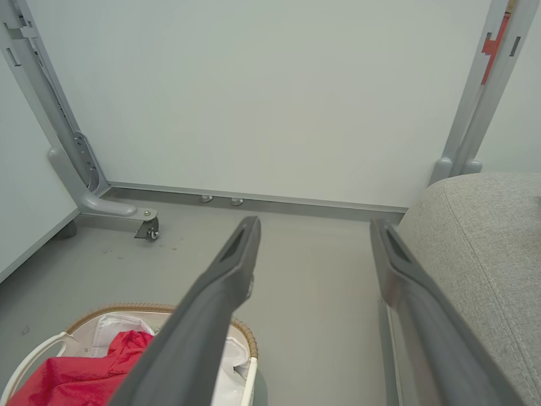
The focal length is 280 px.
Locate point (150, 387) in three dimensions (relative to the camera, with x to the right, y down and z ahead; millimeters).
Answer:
(-24, 37, 58)

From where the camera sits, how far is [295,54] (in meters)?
0.560

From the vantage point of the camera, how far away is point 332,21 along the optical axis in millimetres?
510

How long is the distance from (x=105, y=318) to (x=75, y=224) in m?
0.504

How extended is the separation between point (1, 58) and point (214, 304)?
2.533 ft

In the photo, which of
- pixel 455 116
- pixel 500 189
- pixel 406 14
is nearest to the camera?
pixel 500 189

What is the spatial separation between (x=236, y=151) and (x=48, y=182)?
43.9 cm

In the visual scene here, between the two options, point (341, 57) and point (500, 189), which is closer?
point (500, 189)

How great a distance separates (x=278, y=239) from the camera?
75.4 cm

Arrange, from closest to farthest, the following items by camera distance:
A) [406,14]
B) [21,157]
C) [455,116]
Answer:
[406,14], [455,116], [21,157]

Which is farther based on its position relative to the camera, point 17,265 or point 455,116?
point 17,265

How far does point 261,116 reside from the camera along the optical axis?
0.656 m

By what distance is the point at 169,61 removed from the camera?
63.0 centimetres

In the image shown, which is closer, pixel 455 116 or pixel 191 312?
pixel 191 312

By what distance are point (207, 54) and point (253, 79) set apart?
0.354ft

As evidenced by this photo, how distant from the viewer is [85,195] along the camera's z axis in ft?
2.497

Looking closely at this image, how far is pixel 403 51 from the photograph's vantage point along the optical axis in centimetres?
50.6

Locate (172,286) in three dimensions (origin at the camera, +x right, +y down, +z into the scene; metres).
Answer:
(-0.220, 0.190, 0.661)

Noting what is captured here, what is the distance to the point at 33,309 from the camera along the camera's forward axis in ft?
2.105

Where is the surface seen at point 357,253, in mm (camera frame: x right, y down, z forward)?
(226, 131, 695)

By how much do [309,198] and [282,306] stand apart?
30.1cm

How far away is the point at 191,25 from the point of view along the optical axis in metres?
0.573

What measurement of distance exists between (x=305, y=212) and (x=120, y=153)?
1.792 ft
